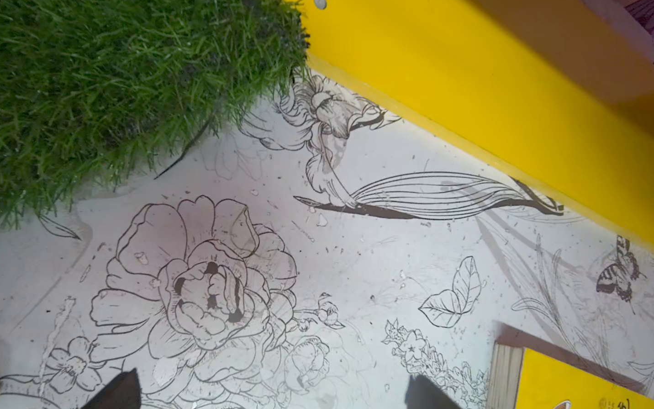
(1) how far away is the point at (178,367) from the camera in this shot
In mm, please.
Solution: 147 mm
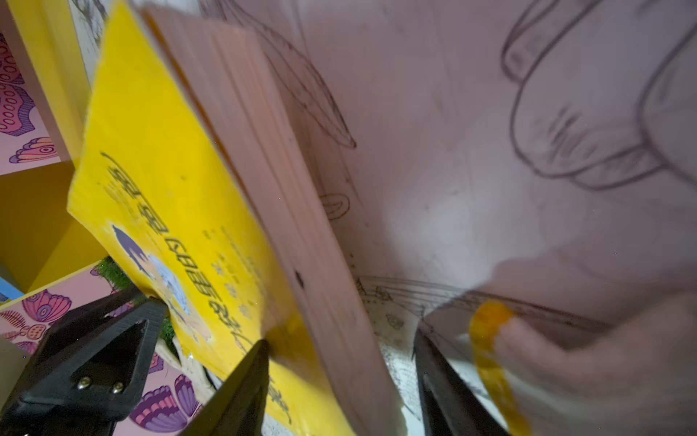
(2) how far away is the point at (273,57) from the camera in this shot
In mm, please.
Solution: 86 mm
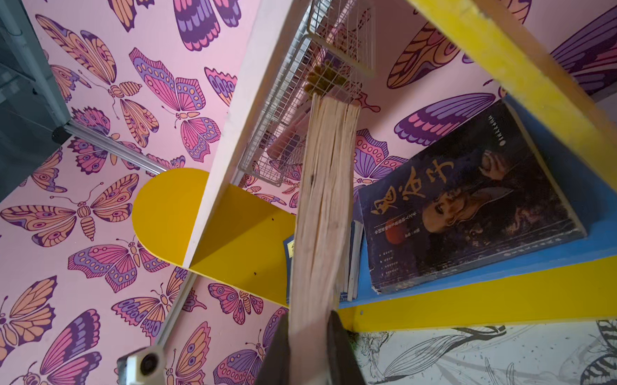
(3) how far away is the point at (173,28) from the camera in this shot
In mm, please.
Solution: 462 mm
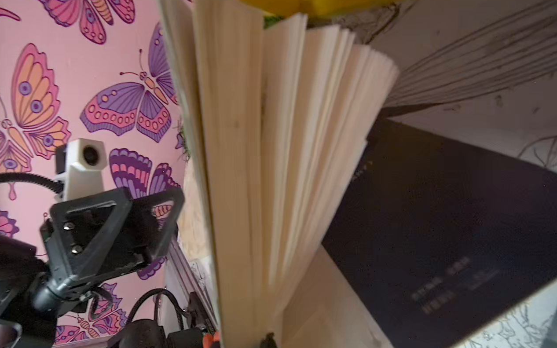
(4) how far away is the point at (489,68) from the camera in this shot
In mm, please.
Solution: 184 mm
